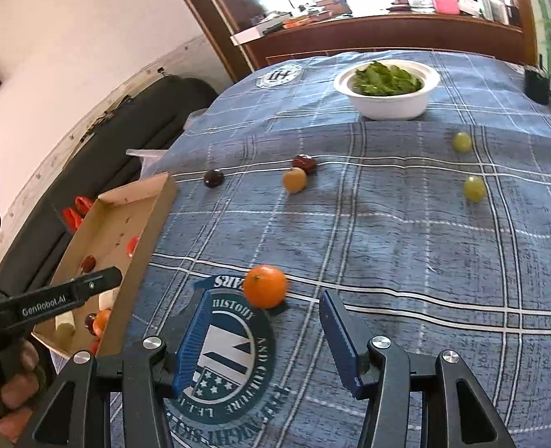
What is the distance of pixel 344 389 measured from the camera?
0.437 feet

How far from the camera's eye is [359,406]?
0.399 ft

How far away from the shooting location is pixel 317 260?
0.682 feet

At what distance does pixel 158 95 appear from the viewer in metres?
1.072

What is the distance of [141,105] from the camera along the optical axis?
104.0 cm

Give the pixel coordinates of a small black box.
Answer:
(537, 85)

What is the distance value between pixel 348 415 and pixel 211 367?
0.378 ft

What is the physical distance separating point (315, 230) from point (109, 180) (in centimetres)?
115.5

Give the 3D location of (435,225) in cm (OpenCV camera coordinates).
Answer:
(13.4, 0.1, 17.9)

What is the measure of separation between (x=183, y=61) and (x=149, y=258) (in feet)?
4.906

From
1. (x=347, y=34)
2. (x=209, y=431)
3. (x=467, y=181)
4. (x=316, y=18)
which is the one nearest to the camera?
(x=209, y=431)

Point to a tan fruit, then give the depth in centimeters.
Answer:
[293, 180], 26.1 centimeters

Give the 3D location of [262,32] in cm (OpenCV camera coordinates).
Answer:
(-4.3, -80.2, 82.7)

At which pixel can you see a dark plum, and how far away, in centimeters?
(213, 178), 33.3 centimeters

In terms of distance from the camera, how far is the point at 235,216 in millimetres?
285

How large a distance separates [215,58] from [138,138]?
0.791 m

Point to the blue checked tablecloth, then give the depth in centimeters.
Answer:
[399,242], 18.5 centimeters

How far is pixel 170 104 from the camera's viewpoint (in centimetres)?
111.3

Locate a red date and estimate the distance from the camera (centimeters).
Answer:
(304, 163), 27.3 centimeters

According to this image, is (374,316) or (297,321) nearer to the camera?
(374,316)

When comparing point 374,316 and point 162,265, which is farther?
point 162,265

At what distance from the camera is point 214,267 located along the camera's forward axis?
0.247 meters
